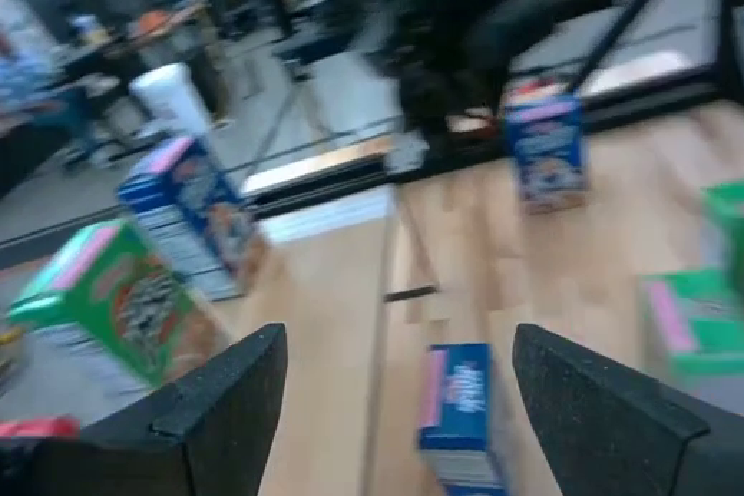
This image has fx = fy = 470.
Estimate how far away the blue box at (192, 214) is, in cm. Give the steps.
True size ~ 12.9 cm
Opposite edges: (147, 153), (247, 288)
Size in pixels = sqrt((247 - 147)**2 + (288 - 153)**2) = 168 px
Distance from the camera = focal length * true size / size in pixels = 470 * 12.9 / 168 = 36.1 cm
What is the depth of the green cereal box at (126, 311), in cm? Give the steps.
True size ~ 7.7 cm
Opposite edges: (74, 358), (171, 271)
Size in pixels = sqrt((171 - 74)**2 + (358 - 271)**2) = 130 px
Distance from the camera = focal length * true size / size in pixels = 470 * 7.7 / 130 = 27.8 cm
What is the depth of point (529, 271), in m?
0.483
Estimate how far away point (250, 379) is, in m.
0.080
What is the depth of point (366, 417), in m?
0.259
